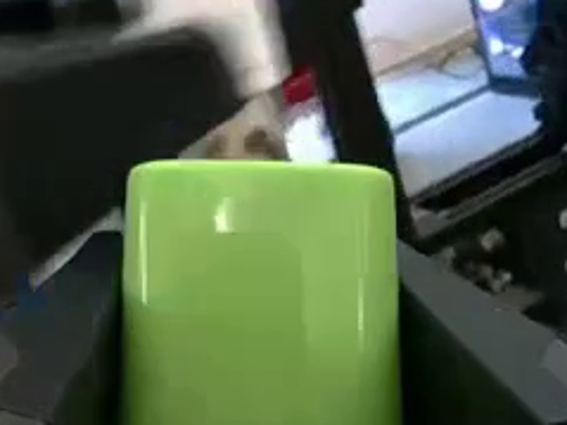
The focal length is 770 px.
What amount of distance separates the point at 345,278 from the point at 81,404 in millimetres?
33

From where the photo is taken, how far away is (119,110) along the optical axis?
0.369 feet

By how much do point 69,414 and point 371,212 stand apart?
1.66 inches

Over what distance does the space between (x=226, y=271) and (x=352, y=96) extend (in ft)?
1.519

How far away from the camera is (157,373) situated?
0.085 m

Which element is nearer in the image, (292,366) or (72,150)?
(292,366)

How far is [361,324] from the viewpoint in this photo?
88mm

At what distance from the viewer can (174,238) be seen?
8.7 cm

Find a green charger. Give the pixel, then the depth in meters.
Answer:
[257, 326], 0.087 meters

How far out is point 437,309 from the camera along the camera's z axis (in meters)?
0.084

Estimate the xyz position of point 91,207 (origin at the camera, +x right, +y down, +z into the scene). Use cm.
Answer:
(-2.9, -0.1, 11.5)

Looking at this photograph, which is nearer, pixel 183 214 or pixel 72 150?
pixel 183 214

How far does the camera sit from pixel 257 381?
8.6cm

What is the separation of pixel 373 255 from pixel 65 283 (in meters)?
0.035

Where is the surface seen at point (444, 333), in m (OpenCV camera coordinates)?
(0.015, 0.012, 0.080)

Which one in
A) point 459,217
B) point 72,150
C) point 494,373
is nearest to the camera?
point 494,373

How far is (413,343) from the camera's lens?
0.285ft

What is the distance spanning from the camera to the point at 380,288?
0.090 meters
